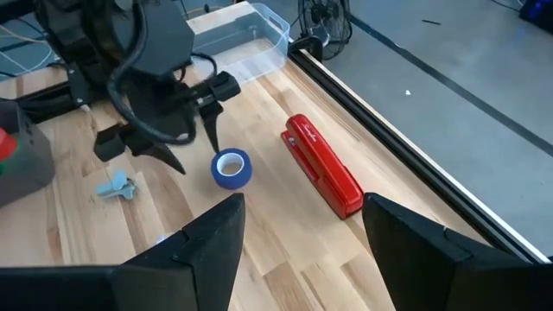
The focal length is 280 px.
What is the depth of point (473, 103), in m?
1.70
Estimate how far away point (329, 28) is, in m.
1.78
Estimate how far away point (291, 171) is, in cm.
44.6
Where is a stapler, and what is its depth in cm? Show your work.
Pixel: (322, 164)
Endpoints: (288, 121), (356, 211)
Size in pixels = sqrt((356 - 288)^2 + (211 - 121)^2) = 113 px
True size ≈ 16.9 cm
Depth = focal length * true size / size in pixels = 280 * 16.9 / 113 = 41.9 cm
